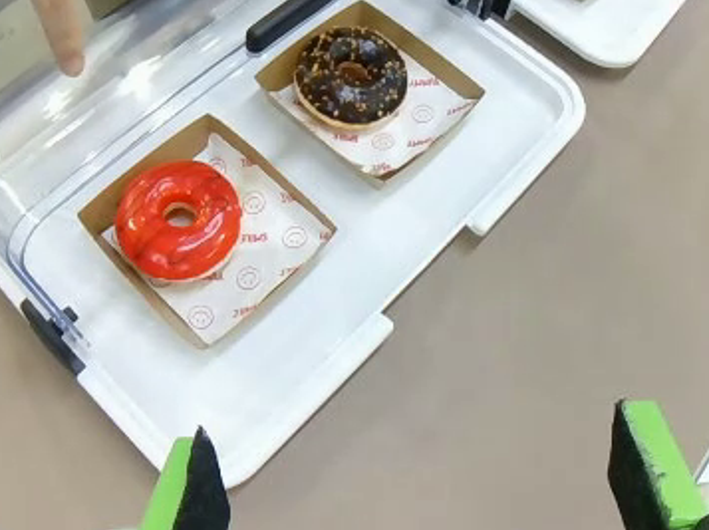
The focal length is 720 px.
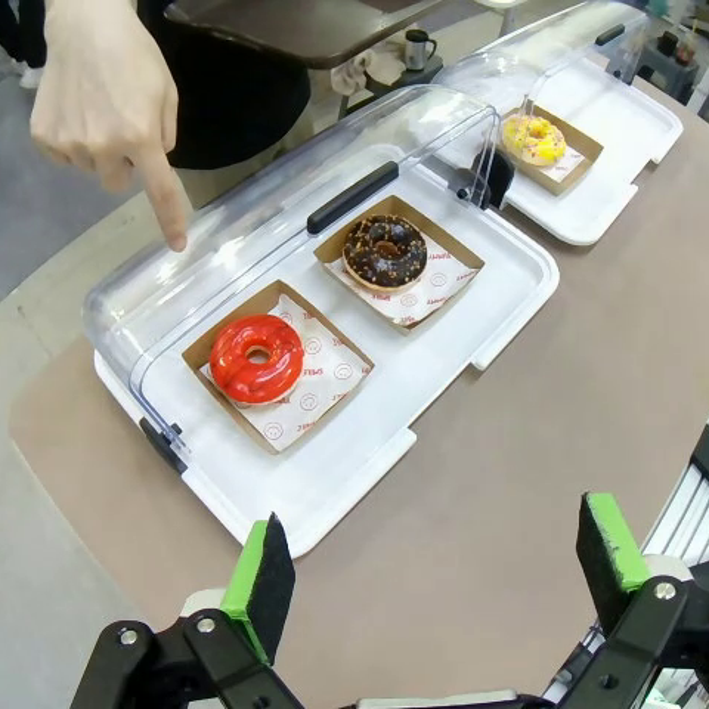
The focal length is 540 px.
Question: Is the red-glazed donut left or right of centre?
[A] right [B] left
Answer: [B] left

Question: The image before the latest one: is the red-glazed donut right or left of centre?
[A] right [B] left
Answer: [B] left

